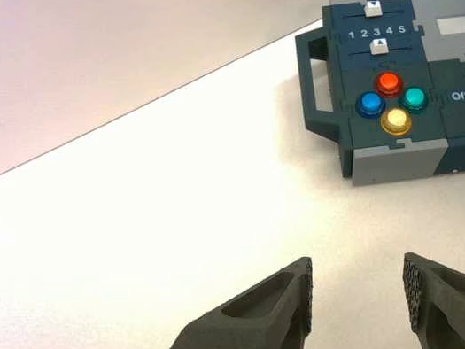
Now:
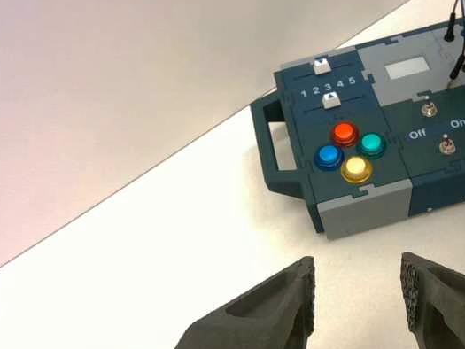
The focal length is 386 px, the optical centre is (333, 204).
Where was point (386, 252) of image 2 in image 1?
[406, 204]
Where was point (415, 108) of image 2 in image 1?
[462, 69]
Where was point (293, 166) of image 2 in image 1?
[330, 107]
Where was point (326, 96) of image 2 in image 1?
[375, 41]
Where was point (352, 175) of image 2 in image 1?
[391, 127]
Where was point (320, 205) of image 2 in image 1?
[356, 152]
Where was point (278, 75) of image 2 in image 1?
[326, 10]
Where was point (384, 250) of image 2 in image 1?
[405, 203]
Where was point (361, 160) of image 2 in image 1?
[402, 113]
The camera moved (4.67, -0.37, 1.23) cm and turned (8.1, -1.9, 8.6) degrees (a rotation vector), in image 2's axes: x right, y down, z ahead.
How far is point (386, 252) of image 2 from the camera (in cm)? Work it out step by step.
Same point in image 1: (406, 204)
Lens distortion: small
With the camera's turn undone = (406, 204) rotated by (-8.1, 1.9, -8.6) degrees = (423, 247)
Shift in x = 423 − 386 = 37 px
Pixels from centre = 423 − 333 = 90 px
Depth = (focal length × move right − pixels from centre × move ahead) / shift = (386 × 4.67 − 90 × 1.23) / 37 = (1802.62 − 110.7) / 37 = 1691.92 / 37 = 45.7 cm
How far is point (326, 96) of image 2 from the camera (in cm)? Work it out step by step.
Same point in image 1: (375, 41)
Lens distortion: small
With the camera's turn undone = (375, 41) rotated by (-8.1, 1.9, -8.6) degrees = (366, 96)
Shift in x = 366 − 326 = 40 px
Pixels from centre = 366 − 333 = 33 px
Depth = (focal length × move right − pixels from centre × move ahead) / shift = (386 × 4.67 − 33 × 1.23) / 40 = (1802.62 − 40.59) / 40 = 1762.03 / 40 = 44.1 cm
